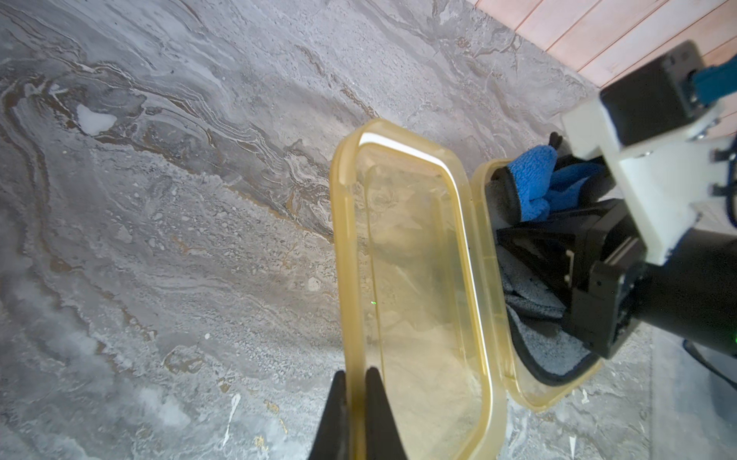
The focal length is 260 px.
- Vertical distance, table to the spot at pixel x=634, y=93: 15.8 cm
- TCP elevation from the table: 10.7 cm
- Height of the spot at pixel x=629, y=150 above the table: 15.1 cm
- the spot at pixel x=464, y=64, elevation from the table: 0.0 cm
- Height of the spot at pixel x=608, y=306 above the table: 12.3 cm
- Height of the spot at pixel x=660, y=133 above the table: 15.9 cm
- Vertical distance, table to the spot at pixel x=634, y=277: 12.9 cm
